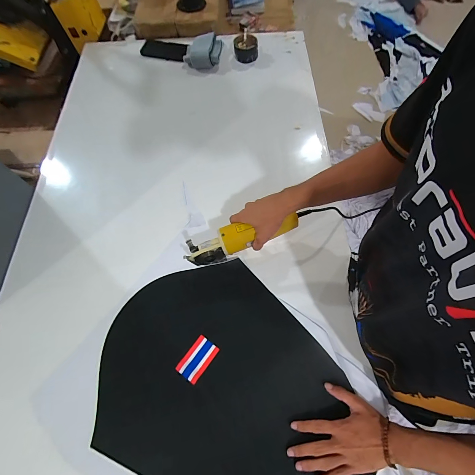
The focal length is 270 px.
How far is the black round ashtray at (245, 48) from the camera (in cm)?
90.2
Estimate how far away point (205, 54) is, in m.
0.88
